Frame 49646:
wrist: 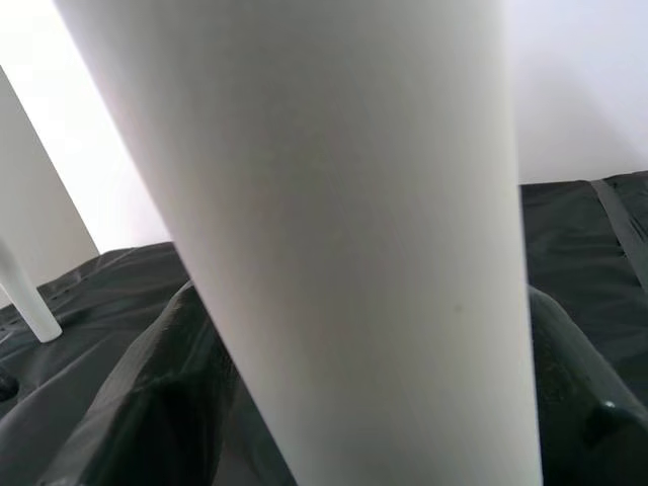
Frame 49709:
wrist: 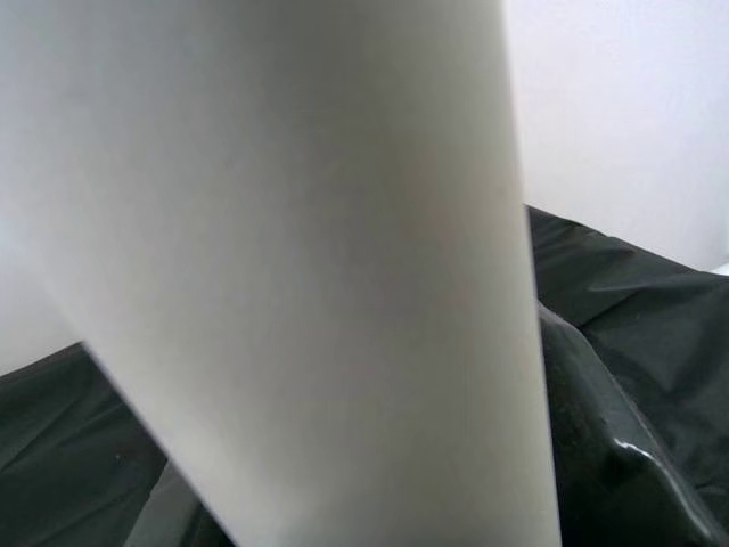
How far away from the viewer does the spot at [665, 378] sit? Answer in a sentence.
The image puts the spot at [665, 378] at a depth of 0.232m.
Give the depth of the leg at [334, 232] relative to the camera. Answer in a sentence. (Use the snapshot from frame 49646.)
As far as I can tell, the leg at [334, 232] is 0.053m from the camera.
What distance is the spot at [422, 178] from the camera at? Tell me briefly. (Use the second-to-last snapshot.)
The spot at [422, 178] sits 0.051m from the camera.
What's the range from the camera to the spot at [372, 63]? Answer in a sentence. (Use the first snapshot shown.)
The range from the camera to the spot at [372, 63] is 0.047m.
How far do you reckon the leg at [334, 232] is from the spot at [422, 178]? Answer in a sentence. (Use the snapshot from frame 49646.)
The distance from the leg at [334, 232] to the spot at [422, 178] is 0.013m.
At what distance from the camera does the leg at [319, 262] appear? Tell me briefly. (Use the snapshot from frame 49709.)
The leg at [319, 262] sits 0.052m from the camera.
